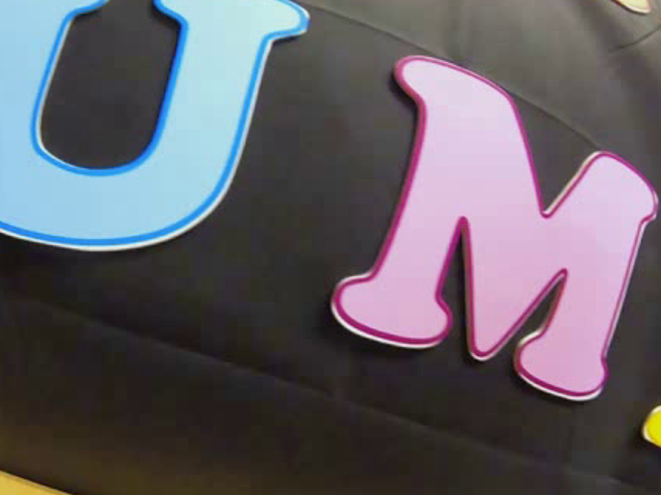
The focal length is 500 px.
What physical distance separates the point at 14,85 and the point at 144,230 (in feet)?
0.629

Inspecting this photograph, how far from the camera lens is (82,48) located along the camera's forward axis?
371 mm

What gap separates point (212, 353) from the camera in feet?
1.413

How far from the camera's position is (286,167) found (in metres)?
0.423

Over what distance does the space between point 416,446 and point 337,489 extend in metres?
0.102

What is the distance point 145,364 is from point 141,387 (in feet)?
0.091

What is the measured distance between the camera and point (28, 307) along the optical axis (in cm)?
38.7

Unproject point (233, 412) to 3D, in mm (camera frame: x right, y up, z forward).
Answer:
(-89, -180, 443)

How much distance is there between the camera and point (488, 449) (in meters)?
0.501

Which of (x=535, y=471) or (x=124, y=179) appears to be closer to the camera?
(x=124, y=179)

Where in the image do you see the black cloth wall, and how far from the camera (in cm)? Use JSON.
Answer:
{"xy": [152, 395], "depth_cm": 42.2}

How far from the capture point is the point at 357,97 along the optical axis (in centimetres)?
43.4

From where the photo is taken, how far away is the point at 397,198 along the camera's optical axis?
1.466 feet

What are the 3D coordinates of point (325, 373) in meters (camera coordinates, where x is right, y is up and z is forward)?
(-0.003, -0.134, 0.455)

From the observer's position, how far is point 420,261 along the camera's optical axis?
0.454m

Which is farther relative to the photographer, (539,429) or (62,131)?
(539,429)

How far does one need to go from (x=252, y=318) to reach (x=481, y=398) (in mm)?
261
